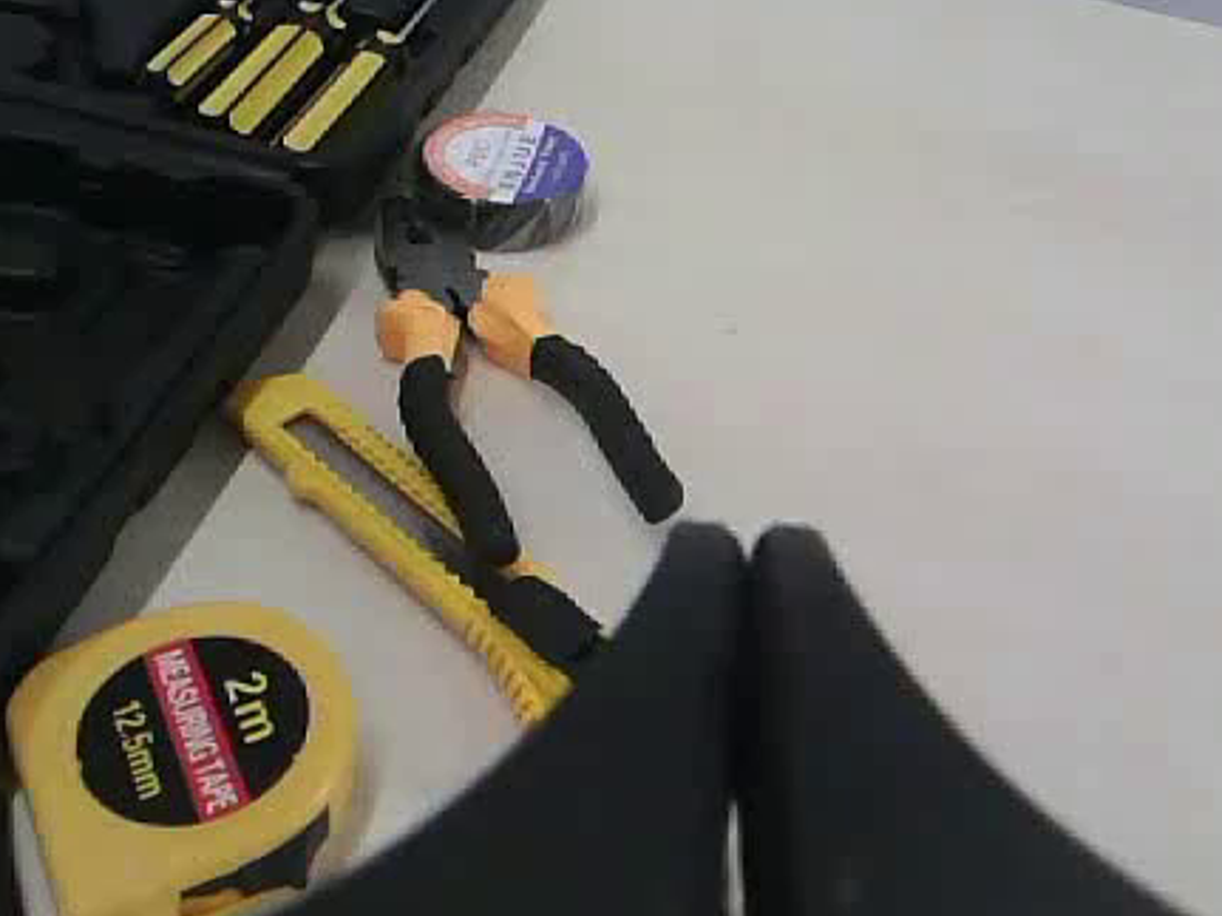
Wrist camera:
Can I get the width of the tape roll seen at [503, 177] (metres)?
0.051 m
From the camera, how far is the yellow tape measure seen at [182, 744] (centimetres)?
26.3 cm
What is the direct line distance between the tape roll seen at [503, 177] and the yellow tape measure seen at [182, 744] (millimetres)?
205 mm
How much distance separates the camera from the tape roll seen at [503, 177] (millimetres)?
427 mm
